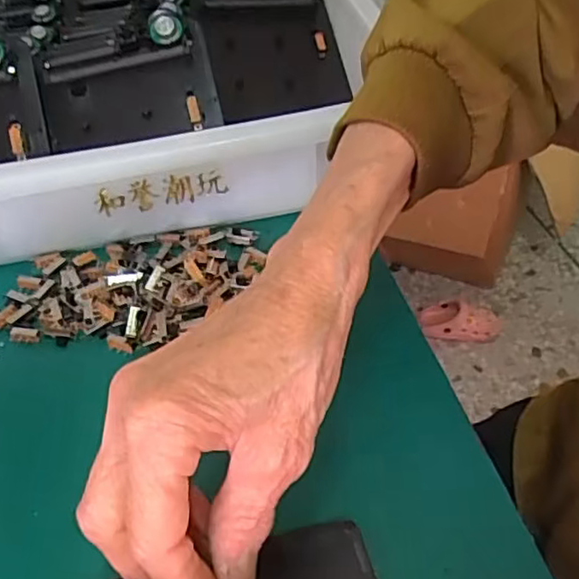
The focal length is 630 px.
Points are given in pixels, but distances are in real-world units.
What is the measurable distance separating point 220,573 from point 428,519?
95mm

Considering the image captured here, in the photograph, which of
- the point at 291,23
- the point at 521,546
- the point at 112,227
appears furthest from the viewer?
the point at 291,23

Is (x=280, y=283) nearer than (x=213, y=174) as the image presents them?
Yes

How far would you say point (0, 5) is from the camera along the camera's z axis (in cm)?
59.8

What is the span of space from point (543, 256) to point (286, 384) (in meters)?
1.412

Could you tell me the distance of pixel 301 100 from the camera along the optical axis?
0.521 metres

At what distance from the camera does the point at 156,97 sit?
0.417 m

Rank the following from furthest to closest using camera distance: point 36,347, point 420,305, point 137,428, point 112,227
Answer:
point 420,305 > point 112,227 > point 36,347 > point 137,428

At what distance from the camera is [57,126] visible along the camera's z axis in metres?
0.415

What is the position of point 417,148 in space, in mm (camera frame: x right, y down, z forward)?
(53, -59, 265)

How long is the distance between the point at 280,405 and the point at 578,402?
0.289m

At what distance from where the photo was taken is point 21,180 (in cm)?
34.3

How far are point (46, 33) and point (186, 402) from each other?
462mm

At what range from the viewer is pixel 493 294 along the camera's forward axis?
141.9 cm

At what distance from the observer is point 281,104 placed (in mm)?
516

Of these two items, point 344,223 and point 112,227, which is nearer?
point 344,223

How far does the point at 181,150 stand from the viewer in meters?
0.347

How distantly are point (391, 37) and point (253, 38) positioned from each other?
0.259 m

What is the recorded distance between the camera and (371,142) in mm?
260

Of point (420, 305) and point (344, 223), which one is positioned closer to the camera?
point (344, 223)

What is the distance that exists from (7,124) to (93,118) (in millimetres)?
53

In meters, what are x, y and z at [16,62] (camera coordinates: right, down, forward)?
(-0.174, -0.145, 0.398)

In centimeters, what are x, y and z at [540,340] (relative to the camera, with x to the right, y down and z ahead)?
(51.2, 10.4, 130.4)
